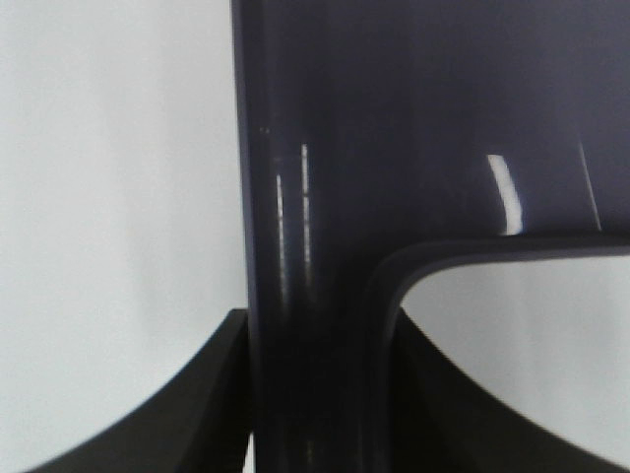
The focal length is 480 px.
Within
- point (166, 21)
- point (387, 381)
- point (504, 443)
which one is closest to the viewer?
point (504, 443)

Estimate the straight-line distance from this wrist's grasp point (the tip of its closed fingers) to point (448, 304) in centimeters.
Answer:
7.7

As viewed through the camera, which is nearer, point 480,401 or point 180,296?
point 480,401

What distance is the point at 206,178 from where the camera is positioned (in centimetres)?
17.6

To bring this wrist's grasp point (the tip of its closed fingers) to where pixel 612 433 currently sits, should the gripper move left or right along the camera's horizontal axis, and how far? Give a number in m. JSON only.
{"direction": "right", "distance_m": 0.110}

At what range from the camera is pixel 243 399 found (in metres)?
0.10

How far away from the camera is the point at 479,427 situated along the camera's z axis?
0.07 m

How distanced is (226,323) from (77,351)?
0.357 feet

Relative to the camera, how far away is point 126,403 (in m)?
0.18

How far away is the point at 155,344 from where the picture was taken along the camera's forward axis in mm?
182

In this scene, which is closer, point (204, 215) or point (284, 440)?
point (284, 440)

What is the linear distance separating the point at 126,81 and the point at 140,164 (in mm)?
30

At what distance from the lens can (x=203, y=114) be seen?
17.4cm

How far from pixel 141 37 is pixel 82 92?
2.9 cm

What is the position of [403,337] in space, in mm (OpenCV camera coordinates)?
(18, 25, 100)

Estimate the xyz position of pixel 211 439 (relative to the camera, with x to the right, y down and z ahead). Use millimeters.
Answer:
(-15, 34, 73)

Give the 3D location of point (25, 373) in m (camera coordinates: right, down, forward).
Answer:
(-0.110, 0.061, 0.187)

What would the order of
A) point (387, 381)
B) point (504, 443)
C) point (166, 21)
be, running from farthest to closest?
point (166, 21), point (387, 381), point (504, 443)

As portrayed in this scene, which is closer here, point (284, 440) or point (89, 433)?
point (284, 440)

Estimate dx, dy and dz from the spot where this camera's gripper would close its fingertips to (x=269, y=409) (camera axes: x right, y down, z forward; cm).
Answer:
(-1.2, 2.0, 1.0)

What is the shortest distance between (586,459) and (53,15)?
199mm

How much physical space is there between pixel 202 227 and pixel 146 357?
0.176ft

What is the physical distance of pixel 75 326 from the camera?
18.4 cm

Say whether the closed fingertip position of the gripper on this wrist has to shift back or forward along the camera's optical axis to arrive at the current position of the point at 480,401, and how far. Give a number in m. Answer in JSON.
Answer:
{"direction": "back", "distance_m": 0.043}

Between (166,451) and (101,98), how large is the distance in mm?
146

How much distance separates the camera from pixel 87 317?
184 mm

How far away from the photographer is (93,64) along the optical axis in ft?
0.57
